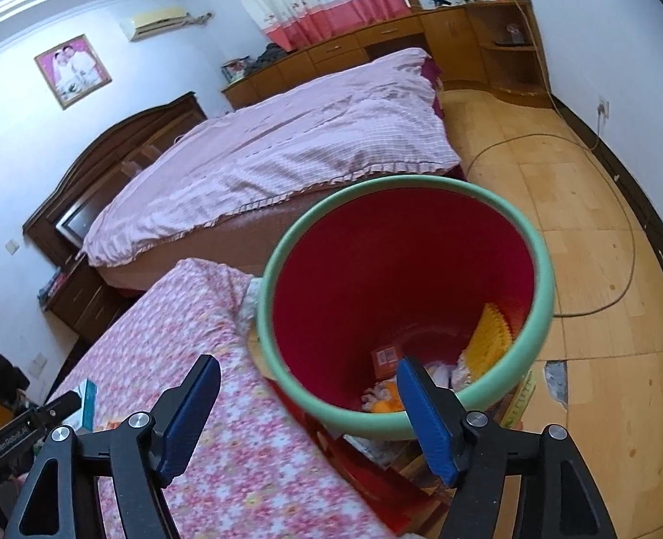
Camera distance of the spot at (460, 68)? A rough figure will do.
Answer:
roughly 2.0 meters
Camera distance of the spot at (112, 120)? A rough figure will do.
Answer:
roughly 1.8 meters
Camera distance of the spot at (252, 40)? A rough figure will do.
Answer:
roughly 2.6 meters
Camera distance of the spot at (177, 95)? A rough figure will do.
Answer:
roughly 2.3 meters
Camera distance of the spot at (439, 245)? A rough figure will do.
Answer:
roughly 0.3 meters
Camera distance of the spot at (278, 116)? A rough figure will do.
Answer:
roughly 1.3 meters
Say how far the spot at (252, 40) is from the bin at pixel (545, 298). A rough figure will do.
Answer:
roughly 3.7 meters
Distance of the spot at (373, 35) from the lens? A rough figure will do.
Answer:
roughly 2.1 meters
